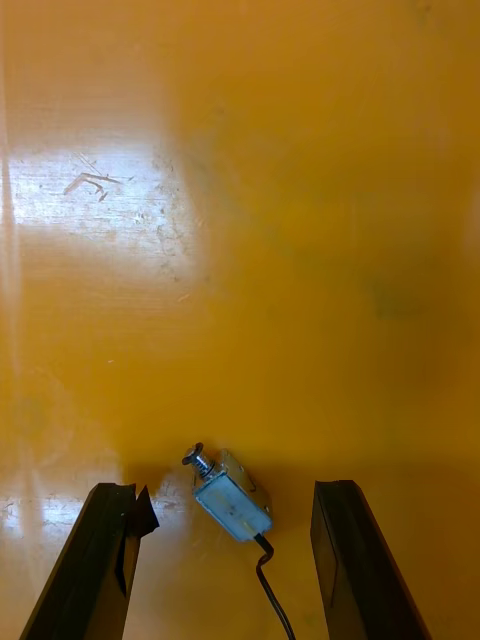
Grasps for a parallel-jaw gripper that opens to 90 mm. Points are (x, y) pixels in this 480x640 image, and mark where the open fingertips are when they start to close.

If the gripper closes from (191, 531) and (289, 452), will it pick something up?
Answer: Yes

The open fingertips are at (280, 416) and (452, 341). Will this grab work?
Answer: No

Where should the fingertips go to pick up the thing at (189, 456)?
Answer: [[192, 532], [294, 464]]

